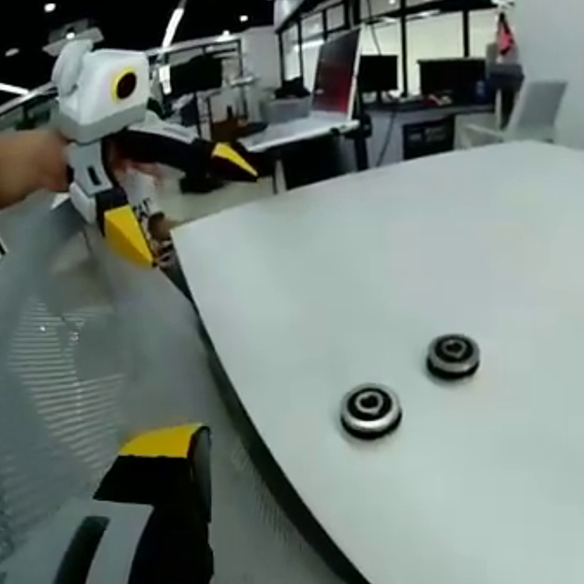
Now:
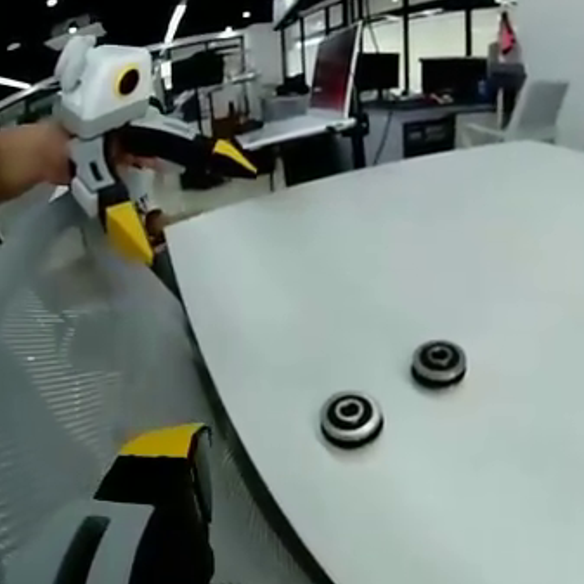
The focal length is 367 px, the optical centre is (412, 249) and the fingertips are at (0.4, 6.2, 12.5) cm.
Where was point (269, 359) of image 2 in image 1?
[284, 356]
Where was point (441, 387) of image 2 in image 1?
[456, 379]
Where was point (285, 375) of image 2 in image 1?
[298, 371]
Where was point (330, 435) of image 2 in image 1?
[350, 427]
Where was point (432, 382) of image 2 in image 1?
[447, 374]
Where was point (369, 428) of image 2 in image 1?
[389, 420]
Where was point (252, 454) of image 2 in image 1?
[272, 450]
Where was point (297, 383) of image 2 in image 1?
[312, 379]
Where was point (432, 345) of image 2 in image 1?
[446, 339]
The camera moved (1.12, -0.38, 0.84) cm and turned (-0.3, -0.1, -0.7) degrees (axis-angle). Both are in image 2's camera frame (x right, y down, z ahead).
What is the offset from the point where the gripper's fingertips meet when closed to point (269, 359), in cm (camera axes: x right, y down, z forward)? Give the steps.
In image 1: (284, 356)
Lens distortion: too large to triangulate
Depth ≈ 29.4 cm
Right of the camera ≈ -12.5 cm
Down from the camera ≈ 9.6 cm
From the fingertips = (right, down, depth) - fingertips = (-12.5, 9.6, 29.4) - (0.4, 6.2, 12.5) = (-12.9, 3.4, 16.9) cm
Would closing now pinch that exact spot? no
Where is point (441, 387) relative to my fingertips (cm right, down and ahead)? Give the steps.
In image 1: (456, 379)
Lens distortion: too large to triangulate
Depth ≈ 26.3 cm
Right of the camera ≈ 2.1 cm
Down from the camera ≈ 10.4 cm
From the fingertips = (right, down, depth) - fingertips = (2.1, 10.4, 26.3) - (0.4, 6.2, 12.5) = (1.7, 4.2, 13.8) cm
Would closing now pinch that exact spot? no
